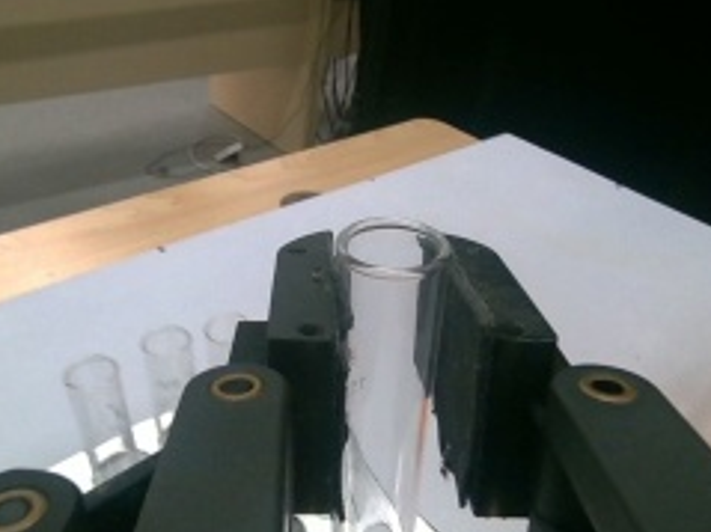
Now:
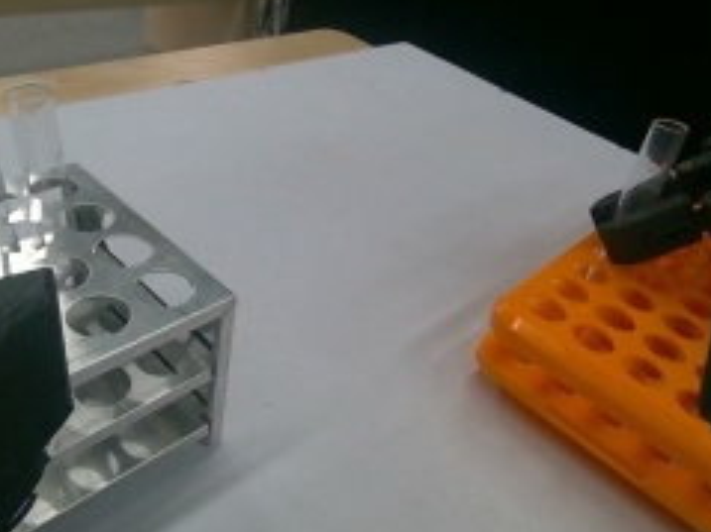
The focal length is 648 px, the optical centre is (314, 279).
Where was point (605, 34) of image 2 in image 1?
[695, 93]
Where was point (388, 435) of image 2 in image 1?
out of view
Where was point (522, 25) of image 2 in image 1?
[602, 84]
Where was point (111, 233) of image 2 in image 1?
hidden
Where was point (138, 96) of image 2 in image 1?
[258, 221]
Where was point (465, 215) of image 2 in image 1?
[616, 349]
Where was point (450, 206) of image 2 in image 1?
[597, 338]
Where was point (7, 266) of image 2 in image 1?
hidden
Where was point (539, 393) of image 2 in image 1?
out of view
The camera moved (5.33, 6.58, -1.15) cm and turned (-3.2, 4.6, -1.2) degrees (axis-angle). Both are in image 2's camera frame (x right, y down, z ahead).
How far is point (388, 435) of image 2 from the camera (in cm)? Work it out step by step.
Match in image 1: out of view, so can't triangulate
Depth by eye: about 27.1 cm
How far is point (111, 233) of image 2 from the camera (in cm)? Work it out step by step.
Match in image 1: hidden, so can't triangulate
Depth by eye: about 22.5 cm
